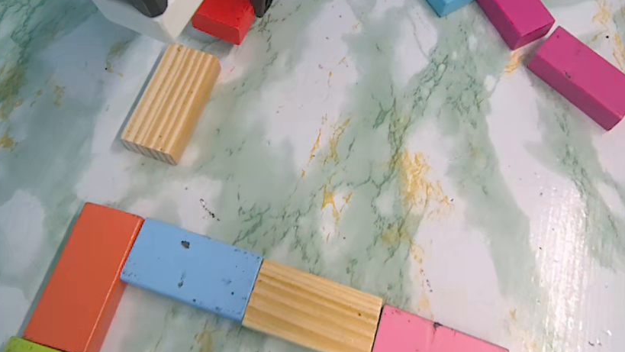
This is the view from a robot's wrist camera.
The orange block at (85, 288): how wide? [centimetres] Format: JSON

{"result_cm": 3.3}

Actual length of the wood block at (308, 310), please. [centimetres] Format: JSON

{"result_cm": 5.8}

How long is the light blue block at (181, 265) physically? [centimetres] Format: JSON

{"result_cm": 5.9}

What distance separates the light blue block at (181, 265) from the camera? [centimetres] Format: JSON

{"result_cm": 23.9}

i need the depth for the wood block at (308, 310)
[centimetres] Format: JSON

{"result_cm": 23.6}

